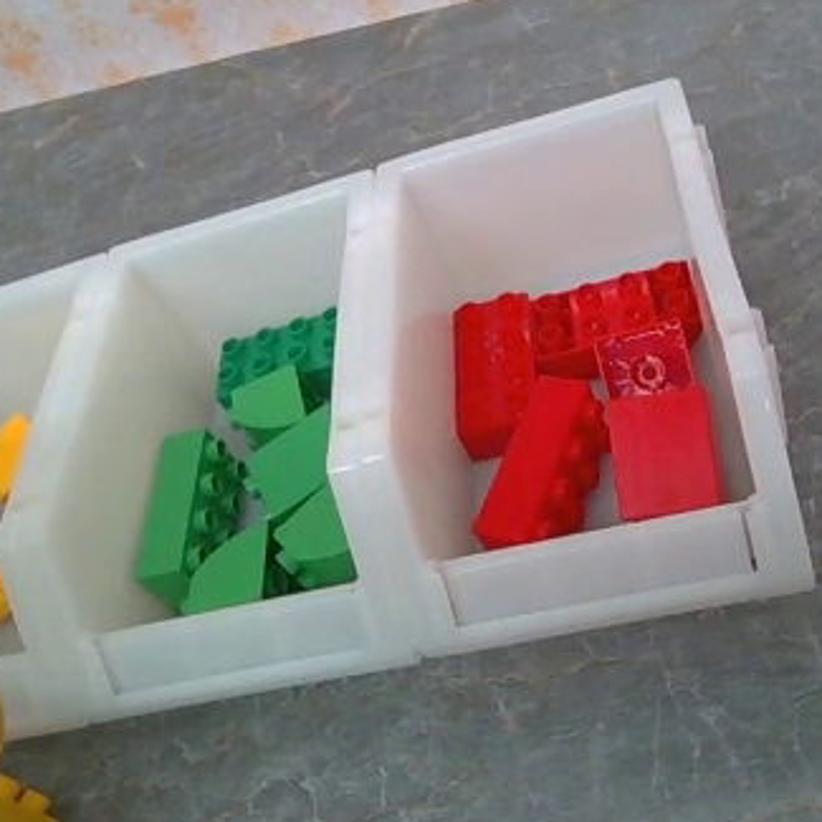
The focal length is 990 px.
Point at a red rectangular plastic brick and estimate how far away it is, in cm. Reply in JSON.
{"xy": [666, 451], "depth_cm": 30.7}
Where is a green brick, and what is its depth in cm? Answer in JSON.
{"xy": [193, 514], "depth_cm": 36.4}
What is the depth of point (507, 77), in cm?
54.1
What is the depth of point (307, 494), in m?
0.351
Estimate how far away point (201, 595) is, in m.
0.337
